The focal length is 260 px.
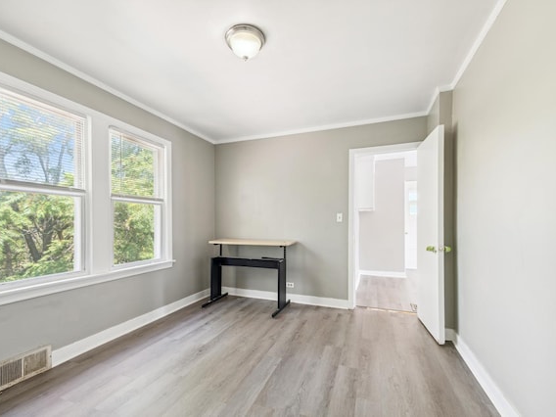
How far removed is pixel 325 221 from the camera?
3.76 m

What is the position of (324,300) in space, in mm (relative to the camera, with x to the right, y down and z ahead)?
(642, 1279, 3720)

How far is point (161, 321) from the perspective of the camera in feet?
10.1

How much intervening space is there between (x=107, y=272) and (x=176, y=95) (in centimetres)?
196

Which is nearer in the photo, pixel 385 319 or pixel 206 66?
pixel 206 66

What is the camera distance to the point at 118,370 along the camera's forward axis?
208cm

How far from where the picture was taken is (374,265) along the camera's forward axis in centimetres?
584

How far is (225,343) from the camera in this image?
2.59 m

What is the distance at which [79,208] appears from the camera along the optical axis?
2.37 metres

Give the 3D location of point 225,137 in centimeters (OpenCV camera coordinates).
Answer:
(-85, -114, 422)

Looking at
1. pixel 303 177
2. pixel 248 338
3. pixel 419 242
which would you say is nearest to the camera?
pixel 248 338

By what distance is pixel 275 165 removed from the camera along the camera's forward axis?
4.03 metres

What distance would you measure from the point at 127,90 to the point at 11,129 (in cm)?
110

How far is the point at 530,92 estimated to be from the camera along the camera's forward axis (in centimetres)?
142

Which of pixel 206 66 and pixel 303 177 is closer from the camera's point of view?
pixel 206 66

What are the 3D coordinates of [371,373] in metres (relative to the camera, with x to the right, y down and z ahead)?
(0.73, 1.30, 2.11)

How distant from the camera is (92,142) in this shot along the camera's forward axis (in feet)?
8.00

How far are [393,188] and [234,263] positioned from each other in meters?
3.93

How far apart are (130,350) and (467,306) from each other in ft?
9.88

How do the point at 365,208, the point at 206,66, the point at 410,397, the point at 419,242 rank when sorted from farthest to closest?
the point at 365,208, the point at 419,242, the point at 206,66, the point at 410,397

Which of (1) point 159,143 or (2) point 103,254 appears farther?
(1) point 159,143

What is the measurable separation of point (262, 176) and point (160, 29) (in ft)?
8.13

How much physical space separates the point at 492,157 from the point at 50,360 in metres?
3.65
